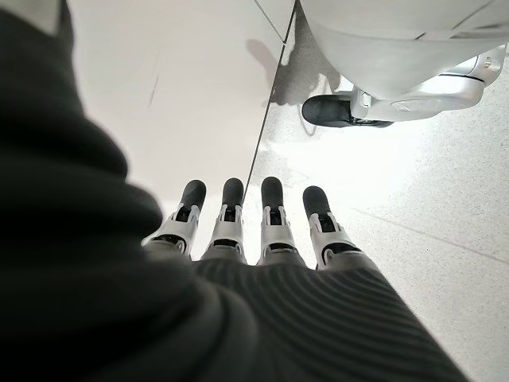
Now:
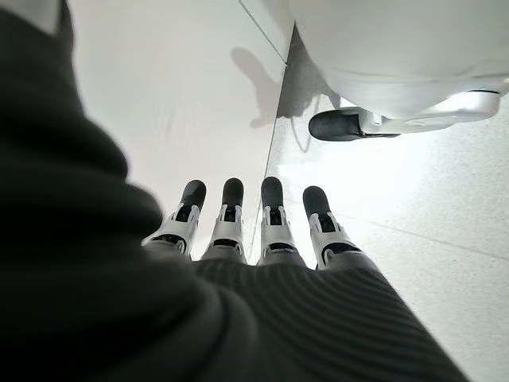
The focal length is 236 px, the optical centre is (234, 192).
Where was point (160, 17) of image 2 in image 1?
out of view
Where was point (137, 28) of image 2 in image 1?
out of view
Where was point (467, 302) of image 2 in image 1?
[434, 289]
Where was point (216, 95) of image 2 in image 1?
[207, 69]
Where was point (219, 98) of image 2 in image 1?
[210, 73]
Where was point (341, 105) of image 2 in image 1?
[336, 89]
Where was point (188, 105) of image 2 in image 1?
[177, 77]
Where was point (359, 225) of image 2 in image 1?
[342, 211]
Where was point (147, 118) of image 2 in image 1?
[133, 87]
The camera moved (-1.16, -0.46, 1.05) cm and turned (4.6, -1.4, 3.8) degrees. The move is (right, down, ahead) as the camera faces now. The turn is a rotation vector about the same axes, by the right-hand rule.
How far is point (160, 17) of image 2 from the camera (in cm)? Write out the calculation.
In image 1: out of view, so can't triangulate
Estimated depth ~ 16.5 cm
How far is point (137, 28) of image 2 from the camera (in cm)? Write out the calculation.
In image 1: out of view, so can't triangulate
Estimated depth ~ 15.1 cm
